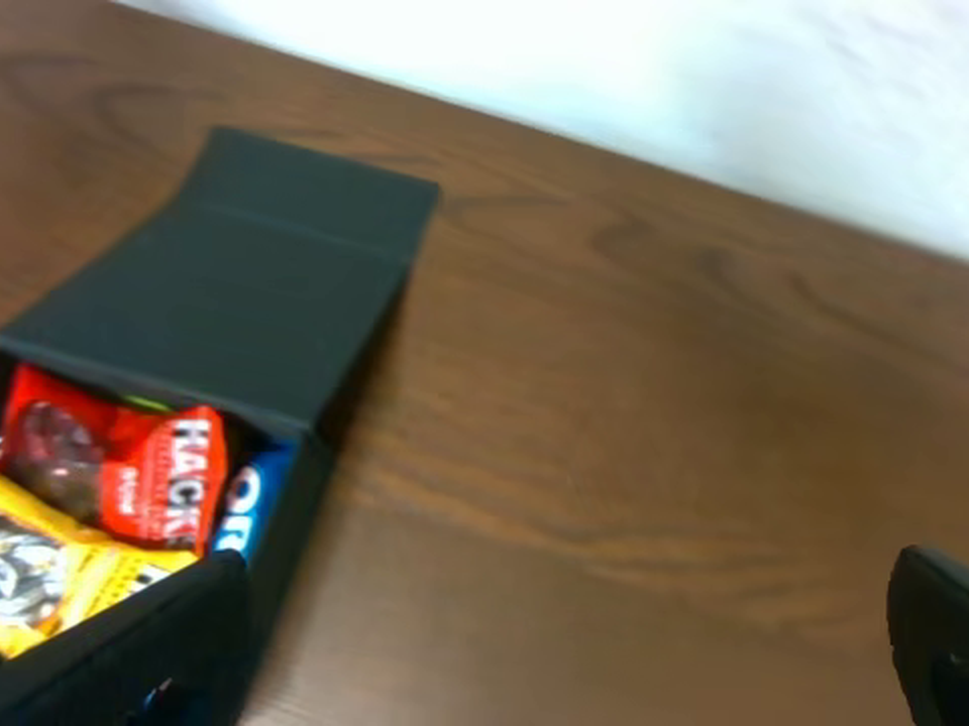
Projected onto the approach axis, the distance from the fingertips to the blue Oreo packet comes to 26.9 centimeters.
